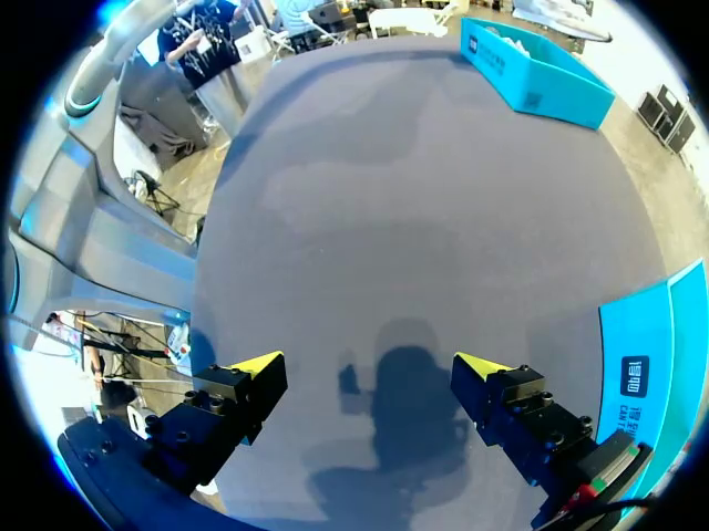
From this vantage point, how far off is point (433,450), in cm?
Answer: From where the picture was taken, point (433,450) is about 20.8cm away.
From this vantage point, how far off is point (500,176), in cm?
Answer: From where the picture was taken, point (500,176) is about 29.2cm away.
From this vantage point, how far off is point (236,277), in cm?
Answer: From where the picture was taken, point (236,277) is about 31.2cm away.
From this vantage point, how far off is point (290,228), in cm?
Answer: From where the picture was taken, point (290,228) is about 31.9cm away.
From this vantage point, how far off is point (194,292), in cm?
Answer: From where the picture was taken, point (194,292) is about 32.0cm away.
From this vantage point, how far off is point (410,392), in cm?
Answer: From where the picture was taken, point (410,392) is about 23.5cm away.
